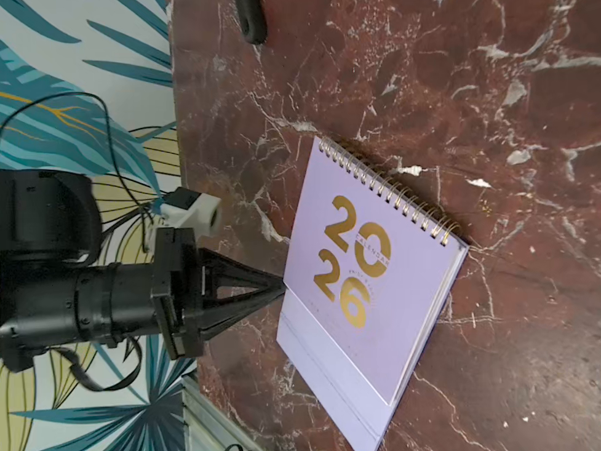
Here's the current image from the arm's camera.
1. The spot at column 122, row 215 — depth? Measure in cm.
64.0 centimetres
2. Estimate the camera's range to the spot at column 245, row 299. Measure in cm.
38.0 centimetres
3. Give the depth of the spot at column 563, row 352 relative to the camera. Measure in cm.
19.7 centimetres
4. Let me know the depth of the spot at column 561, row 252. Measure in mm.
193 millimetres
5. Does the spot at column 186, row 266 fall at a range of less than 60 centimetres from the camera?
yes
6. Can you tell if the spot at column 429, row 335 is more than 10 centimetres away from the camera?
yes
